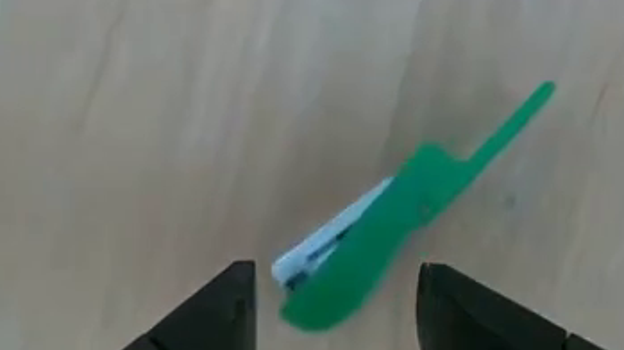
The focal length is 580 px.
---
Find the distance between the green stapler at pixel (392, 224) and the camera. About 12.7cm
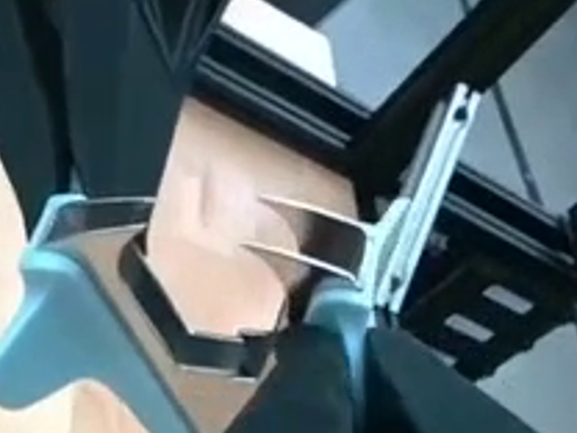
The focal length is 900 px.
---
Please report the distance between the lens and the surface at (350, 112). About 64.3cm
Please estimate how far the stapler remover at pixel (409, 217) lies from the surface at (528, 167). About 270.5cm
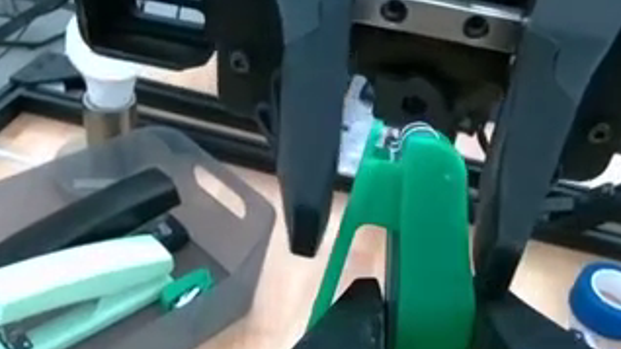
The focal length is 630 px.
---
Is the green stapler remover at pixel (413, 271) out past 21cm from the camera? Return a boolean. False
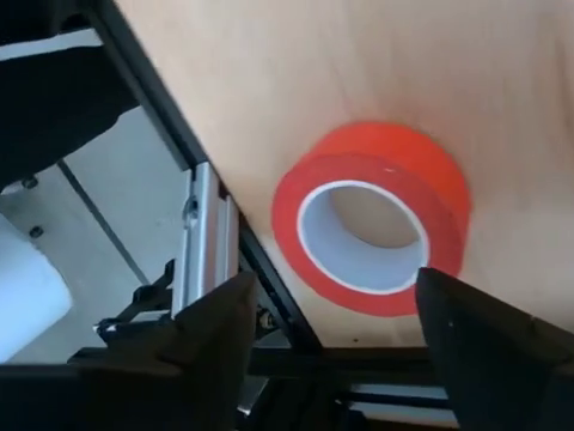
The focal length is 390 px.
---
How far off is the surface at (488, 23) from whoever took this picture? About 9.6cm
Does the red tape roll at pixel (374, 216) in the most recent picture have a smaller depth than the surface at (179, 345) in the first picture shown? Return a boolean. False
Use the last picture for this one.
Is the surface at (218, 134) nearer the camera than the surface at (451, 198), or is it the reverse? The surface at (451, 198)
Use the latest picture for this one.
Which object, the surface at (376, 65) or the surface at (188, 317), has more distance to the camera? The surface at (376, 65)
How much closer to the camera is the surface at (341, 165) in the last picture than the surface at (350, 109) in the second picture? 53.0cm
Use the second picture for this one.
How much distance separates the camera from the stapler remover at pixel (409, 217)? About 57.1cm
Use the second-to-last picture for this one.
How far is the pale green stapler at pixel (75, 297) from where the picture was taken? About 38.6cm
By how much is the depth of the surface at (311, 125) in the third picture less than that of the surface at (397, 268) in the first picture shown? 3.3cm
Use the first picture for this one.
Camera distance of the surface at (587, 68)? About 13.4cm
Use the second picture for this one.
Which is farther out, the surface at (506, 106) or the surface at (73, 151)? The surface at (506, 106)
